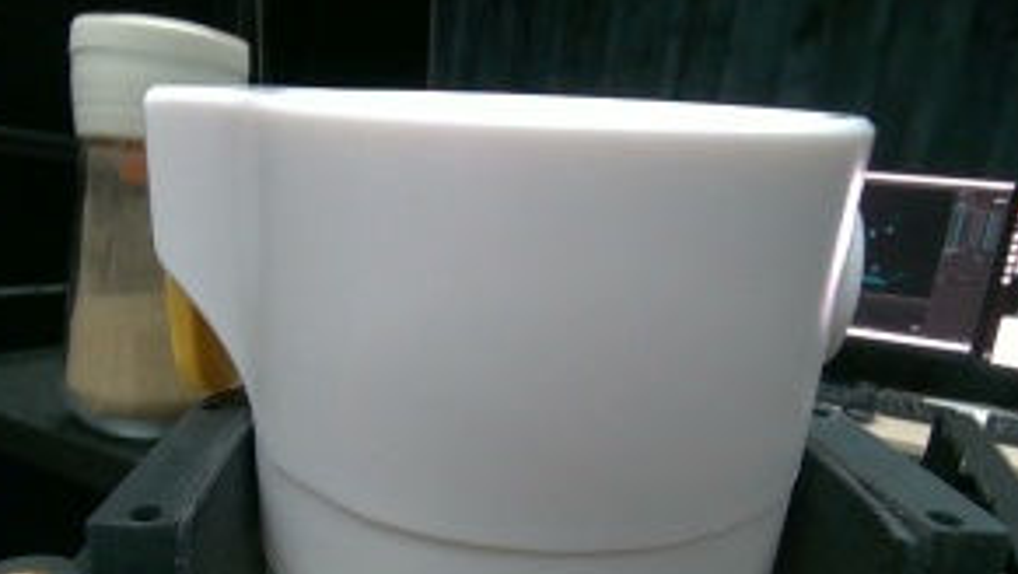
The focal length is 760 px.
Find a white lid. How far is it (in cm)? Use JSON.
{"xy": [134, 50], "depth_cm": 22.7}
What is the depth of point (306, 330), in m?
0.065
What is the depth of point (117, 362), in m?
0.241
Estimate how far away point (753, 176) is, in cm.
5.7
